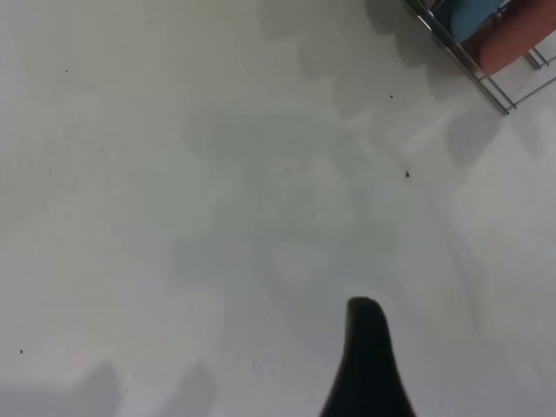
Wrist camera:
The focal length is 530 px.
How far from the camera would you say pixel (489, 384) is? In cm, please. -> The scene depth at pixel (489, 384) is 37 cm.
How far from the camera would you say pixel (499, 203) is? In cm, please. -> The scene depth at pixel (499, 203) is 43 cm.
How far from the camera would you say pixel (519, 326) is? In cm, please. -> The scene depth at pixel (519, 326) is 40 cm.
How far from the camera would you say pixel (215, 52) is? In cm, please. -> The scene depth at pixel (215, 52) is 35 cm.
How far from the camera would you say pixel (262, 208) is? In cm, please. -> The scene depth at pixel (262, 208) is 33 cm.
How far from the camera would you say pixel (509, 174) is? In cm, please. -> The scene depth at pixel (509, 174) is 45 cm.
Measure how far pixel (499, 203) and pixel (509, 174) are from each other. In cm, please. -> The straight-line distance between pixel (499, 203) and pixel (509, 174) is 3 cm.
